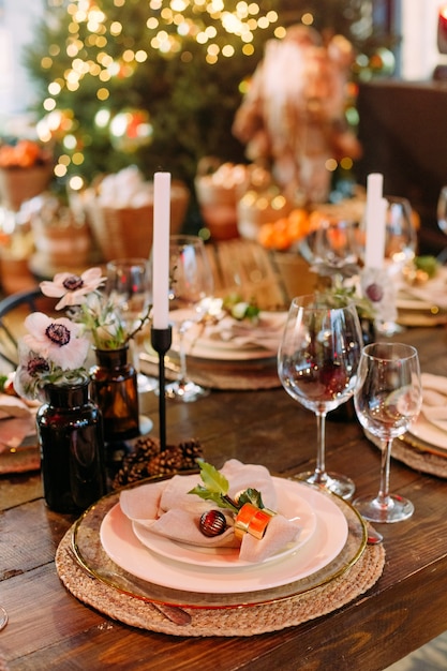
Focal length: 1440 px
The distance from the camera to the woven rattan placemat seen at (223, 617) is 1.6m.
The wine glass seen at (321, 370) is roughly 0.1m across.
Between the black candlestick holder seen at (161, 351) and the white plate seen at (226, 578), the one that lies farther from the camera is the black candlestick holder.
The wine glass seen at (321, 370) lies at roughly 1.8m from the camera.
